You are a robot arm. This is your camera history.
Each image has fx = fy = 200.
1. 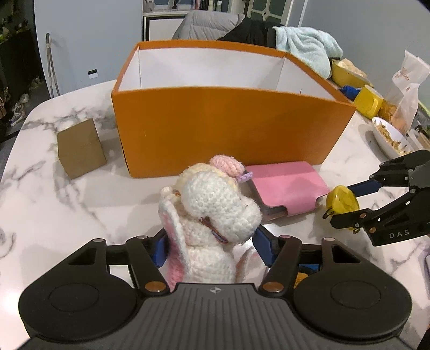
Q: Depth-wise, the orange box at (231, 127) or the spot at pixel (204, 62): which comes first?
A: orange box at (231, 127)
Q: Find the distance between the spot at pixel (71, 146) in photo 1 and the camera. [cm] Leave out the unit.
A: 17.9
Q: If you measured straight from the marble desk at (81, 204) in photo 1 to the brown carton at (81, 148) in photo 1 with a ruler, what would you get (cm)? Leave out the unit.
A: 6.1
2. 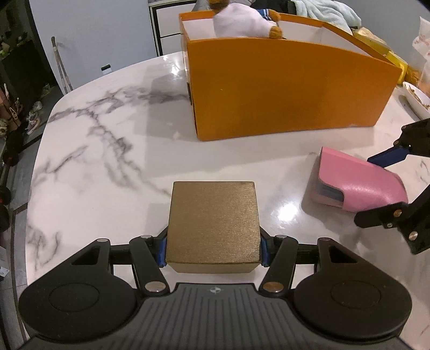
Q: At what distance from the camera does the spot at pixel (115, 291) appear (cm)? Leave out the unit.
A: 5.2
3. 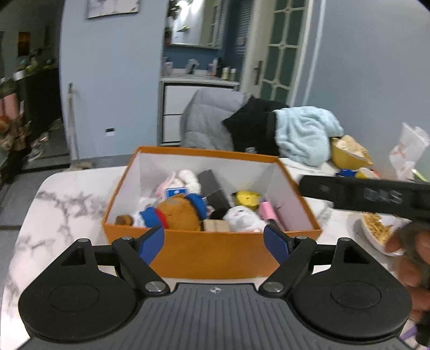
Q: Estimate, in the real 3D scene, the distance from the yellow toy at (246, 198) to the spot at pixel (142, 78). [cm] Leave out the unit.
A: 138.7
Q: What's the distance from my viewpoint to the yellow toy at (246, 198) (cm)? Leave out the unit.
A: 39.1
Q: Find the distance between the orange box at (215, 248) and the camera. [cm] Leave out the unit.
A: 21.4
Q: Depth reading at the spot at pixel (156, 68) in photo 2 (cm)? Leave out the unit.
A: 31.9
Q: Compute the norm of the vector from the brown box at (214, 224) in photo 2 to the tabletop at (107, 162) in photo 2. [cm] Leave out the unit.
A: 14.7
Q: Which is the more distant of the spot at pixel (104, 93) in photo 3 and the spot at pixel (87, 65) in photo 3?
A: spot at pixel (104, 93) in photo 3
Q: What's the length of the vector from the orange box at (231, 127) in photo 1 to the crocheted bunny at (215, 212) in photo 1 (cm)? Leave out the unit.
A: 10.0
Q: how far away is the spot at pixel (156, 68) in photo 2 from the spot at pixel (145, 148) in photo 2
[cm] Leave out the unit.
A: 21.0
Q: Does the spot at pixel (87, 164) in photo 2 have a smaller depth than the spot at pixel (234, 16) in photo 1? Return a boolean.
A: true
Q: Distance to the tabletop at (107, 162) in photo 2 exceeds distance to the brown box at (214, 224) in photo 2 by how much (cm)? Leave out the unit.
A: 7.9
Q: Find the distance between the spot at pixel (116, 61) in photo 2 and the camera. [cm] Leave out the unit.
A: 119.7
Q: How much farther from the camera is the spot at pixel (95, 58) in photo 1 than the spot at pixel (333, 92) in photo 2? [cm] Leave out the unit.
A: 92.5
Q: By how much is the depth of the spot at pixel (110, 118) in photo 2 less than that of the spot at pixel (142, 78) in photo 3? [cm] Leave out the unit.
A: 109.2
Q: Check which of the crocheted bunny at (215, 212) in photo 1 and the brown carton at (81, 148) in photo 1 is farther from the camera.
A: brown carton
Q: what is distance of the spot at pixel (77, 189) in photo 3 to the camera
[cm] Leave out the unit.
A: 36.8
